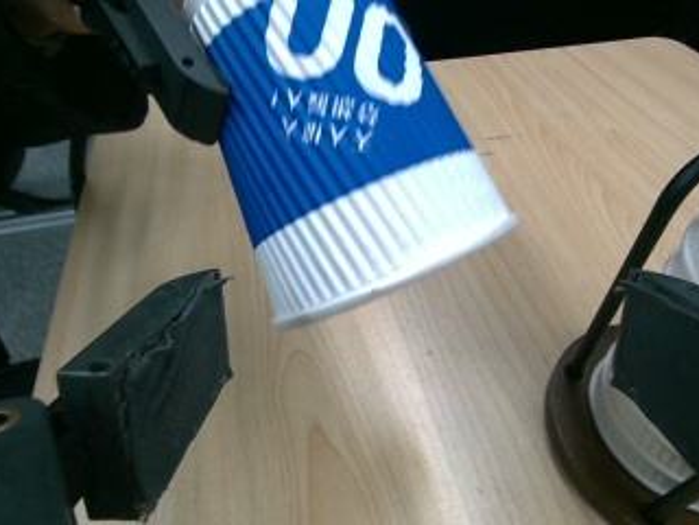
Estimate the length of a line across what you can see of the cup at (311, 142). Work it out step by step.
Physical span ≈ 5.9 cm
Edges: (230, 168), (445, 101)
Span in pixels = √((445 - 230)² + (168 - 101)²) = 225 px
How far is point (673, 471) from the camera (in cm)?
17.4
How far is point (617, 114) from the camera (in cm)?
41.6
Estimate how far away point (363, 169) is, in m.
0.111
